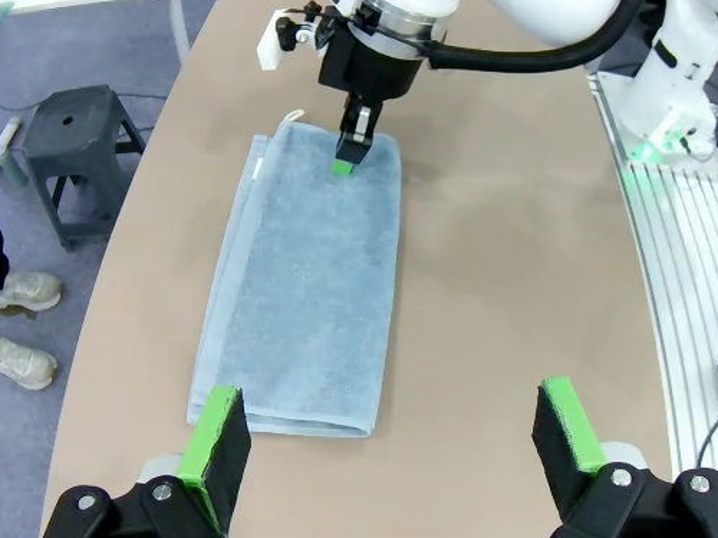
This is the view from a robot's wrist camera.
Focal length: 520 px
- Which is the more faraway one, the grey stool or the surface at <681, 332>? Write unknown for anything that's not in the picture.
- The grey stool
- Work out how far the surface at <659, 126> is from the camera's viewpoint. No need to be exact.
- About 0.78m
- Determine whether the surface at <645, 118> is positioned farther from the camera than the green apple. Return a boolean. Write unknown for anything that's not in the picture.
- unknown
- Seen from the camera, which is farther off, the surface at <412, 182> or the surface at <30, 29>?
- The surface at <30, 29>
